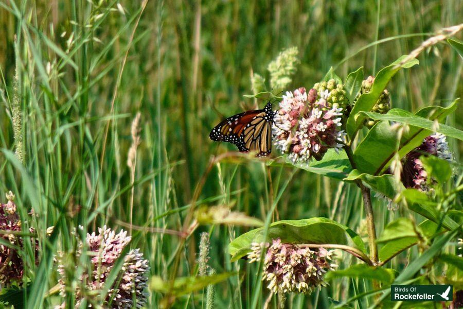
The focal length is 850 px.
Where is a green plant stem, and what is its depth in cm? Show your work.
Pixel: (369, 221)
Endpoints: (360, 181), (375, 264)
Span in pixels = √((375 − 360)² + (264 − 181)²) = 84 px
Real span ≈ 7.2 cm
Depth = focal length × real span / span in pixels = 850 × 7.2 / 84 = 72.9 cm
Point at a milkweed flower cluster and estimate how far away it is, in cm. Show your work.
Pixel: (292, 266)
Endpoints: (248, 258), (335, 268)
Span in pixels = √((335 − 248)² + (268 − 258)²) = 88 px
Real span ≈ 7.5 cm
Depth = focal length × real span / span in pixels = 850 × 7.5 / 88 = 72.4 cm
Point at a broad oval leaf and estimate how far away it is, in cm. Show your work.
Pixel: (297, 235)
Endpoints: (228, 245), (353, 230)
Span in pixels = √((353 − 228)² + (245 − 230)²) = 126 px
Real span ≈ 10.8 cm
Depth = focal length × real span / span in pixels = 850 × 10.8 / 126 = 72.9 cm
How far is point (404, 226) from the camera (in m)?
0.606
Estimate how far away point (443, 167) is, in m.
0.613
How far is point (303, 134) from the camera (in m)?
0.734
